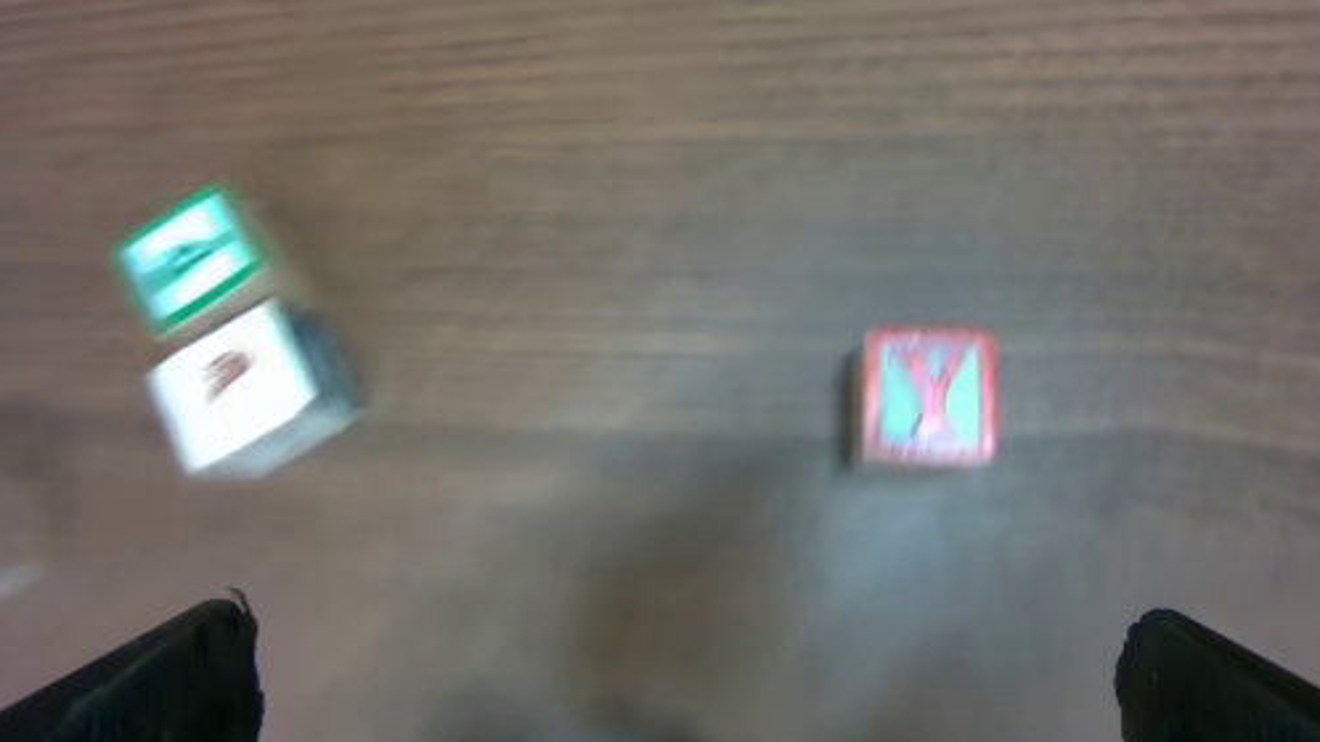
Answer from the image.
Prompt: Give me the range from the camera to the red-Y cube at (x=926, y=364). Report lengths in centimetres. Reply in plain English.
Response: I'd say 19.8 cm.

Prompt: will need to grip the red-Y cube at (x=926, y=364), how wide is it
Report lengths in centimetres. Reply in plain English.
Response: Maybe 3.1 cm.

